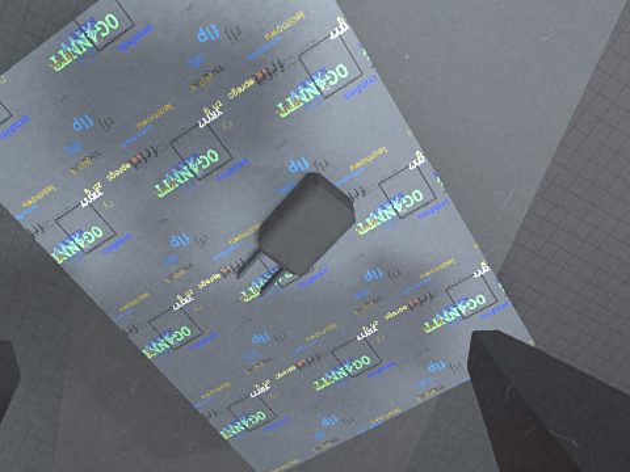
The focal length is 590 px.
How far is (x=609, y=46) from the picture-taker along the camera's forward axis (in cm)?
25.1

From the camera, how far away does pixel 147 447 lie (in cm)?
33.5

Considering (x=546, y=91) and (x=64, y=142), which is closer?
(x=64, y=142)

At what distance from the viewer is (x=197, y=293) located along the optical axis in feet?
0.87

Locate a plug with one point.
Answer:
(302, 228)

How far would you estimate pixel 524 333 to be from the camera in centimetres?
28.1

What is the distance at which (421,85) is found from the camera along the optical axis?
0.833 feet

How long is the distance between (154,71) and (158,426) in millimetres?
203

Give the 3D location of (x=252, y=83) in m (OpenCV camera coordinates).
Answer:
(-0.024, -0.059, 0.226)

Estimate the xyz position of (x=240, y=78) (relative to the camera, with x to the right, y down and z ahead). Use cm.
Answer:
(-2.8, -6.1, 22.5)

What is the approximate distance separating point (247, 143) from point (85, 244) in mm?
84

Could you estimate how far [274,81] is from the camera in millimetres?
226

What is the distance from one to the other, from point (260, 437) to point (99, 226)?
136 millimetres

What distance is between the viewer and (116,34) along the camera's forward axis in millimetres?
216

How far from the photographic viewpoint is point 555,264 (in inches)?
11.62

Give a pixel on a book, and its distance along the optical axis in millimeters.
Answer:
(185, 194), 244 millimeters

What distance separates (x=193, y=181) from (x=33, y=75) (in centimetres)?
7.1
